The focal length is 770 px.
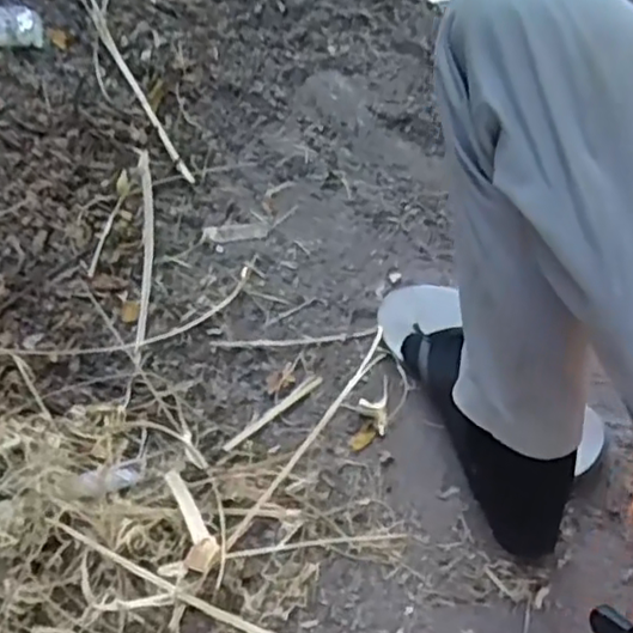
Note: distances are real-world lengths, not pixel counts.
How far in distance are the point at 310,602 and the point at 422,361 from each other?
9.56 inches

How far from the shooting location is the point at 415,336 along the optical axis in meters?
0.752

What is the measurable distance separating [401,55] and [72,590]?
2.299 ft

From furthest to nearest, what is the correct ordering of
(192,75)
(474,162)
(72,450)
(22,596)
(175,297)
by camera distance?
1. (192,75)
2. (175,297)
3. (72,450)
4. (22,596)
5. (474,162)

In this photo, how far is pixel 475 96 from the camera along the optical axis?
448 mm

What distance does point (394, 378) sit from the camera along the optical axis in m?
0.765

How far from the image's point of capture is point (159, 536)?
70.4 cm

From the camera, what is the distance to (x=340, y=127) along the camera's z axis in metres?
0.919

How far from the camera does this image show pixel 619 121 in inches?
16.14

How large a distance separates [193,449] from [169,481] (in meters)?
0.046

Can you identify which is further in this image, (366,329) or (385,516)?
(366,329)

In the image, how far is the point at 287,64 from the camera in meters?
0.973

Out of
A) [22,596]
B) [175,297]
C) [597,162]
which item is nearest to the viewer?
[597,162]

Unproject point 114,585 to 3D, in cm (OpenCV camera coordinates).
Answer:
(-17.2, 23.2, 68.5)

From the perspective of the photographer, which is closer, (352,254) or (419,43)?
(352,254)

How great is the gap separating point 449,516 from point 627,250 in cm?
38.0

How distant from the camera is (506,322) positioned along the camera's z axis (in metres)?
0.517

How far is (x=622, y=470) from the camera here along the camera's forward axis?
69.7cm

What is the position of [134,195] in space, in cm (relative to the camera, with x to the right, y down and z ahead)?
(-20.2, -13.6, 88.7)

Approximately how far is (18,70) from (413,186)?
486 millimetres

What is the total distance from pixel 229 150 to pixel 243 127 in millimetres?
37

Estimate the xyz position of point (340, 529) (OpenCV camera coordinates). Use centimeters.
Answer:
(2.3, 19.7, 71.5)

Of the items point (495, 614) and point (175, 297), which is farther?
point (175, 297)
